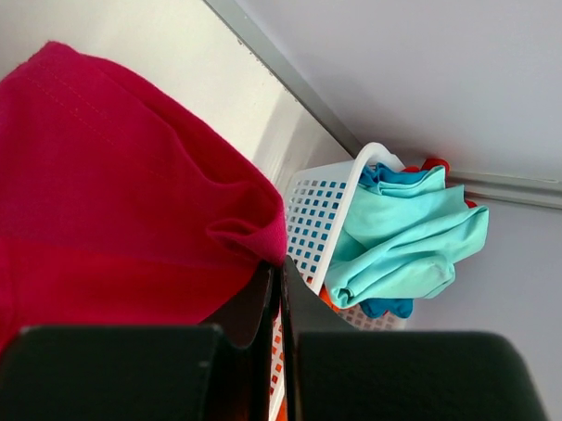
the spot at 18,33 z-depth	217 mm.
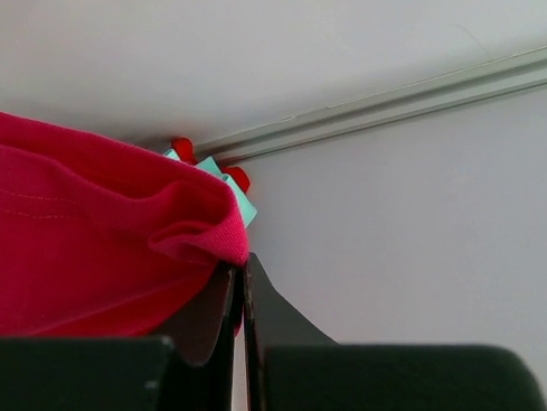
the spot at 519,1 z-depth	335 mm.
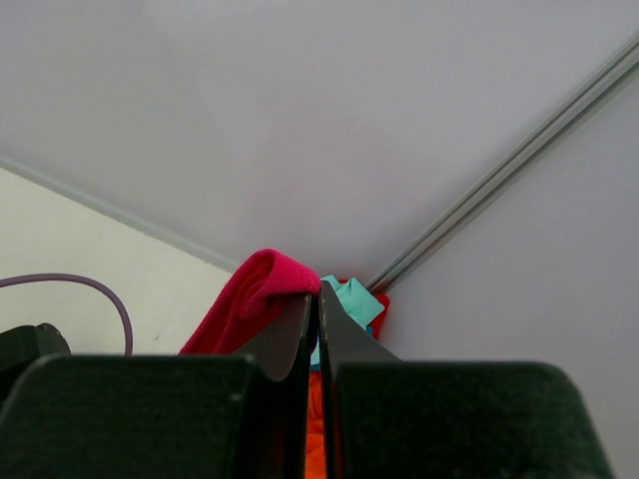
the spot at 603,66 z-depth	523 mm.
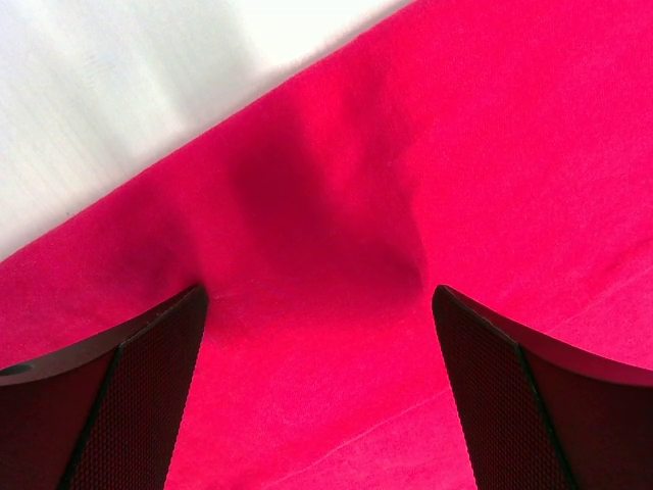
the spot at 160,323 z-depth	107 mm.
